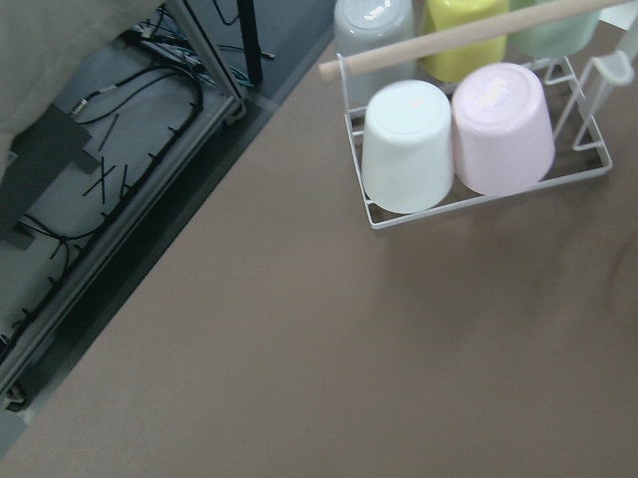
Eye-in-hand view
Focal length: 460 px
point-to-point distance the point at (x=453, y=415)–the point at (x=453, y=437) (cm) = 2
the point at (x=453, y=437) z-depth (cm) = 40
est. distance the point at (x=514, y=68) to the point at (x=367, y=325) (cm) = 25
the point at (x=453, y=415) depth estimate (cm) = 40
estimated depth of the point at (x=367, y=325) (cm) = 43
range the point at (x=260, y=141) to the point at (x=129, y=25) (cm) = 62
